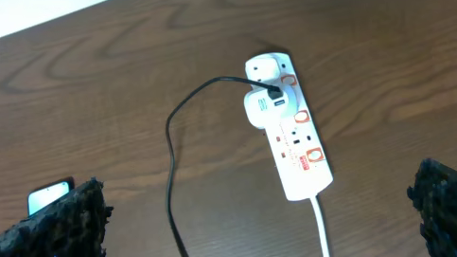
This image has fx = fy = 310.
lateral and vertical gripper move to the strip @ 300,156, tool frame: Right by 6.8 centimetres / down by 18.6 centimetres.
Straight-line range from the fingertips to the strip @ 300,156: 32.8 centimetres.
